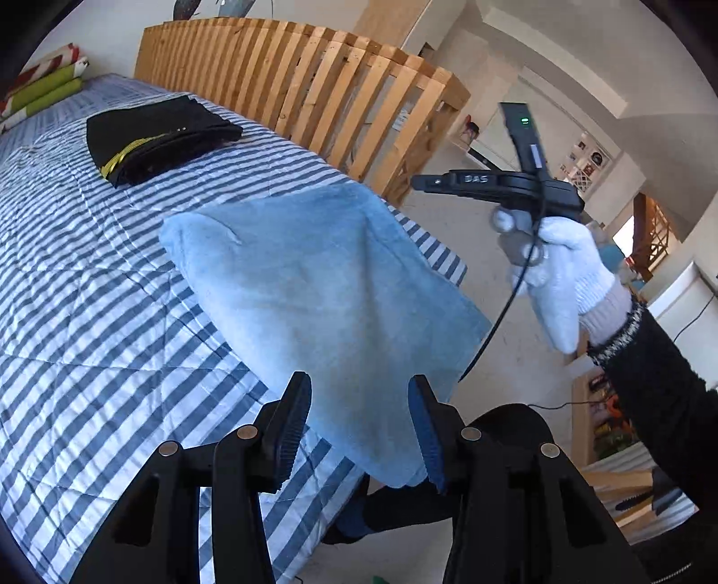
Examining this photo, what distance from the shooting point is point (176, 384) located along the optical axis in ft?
0.604

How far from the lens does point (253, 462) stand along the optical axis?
0.213 ft

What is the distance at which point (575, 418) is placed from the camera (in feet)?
3.813

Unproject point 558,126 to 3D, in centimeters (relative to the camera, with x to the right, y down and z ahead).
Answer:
(287.8, -255.6, 253.5)

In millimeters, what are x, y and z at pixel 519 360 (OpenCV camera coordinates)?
(851, 293, 1259)

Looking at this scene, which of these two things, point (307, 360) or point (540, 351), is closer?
point (307, 360)

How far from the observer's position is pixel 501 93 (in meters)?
2.689

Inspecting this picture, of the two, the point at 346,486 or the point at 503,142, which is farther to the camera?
the point at 503,142

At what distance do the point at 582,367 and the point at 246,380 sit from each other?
196.4 centimetres

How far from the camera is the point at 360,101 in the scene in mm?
417

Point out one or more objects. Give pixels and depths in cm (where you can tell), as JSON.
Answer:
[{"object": "folded black garment", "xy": [157, 139], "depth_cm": 27.6}, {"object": "striped bedspread", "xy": [89, 337]}, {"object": "light blue pants", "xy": [314, 287]}]

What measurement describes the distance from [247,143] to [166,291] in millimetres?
374

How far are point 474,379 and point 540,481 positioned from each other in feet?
3.619

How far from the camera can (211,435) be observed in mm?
175

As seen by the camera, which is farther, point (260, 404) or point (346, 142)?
point (346, 142)

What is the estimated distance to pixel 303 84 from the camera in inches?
18.04

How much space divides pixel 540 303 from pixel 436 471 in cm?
21.6

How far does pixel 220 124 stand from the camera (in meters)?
0.354
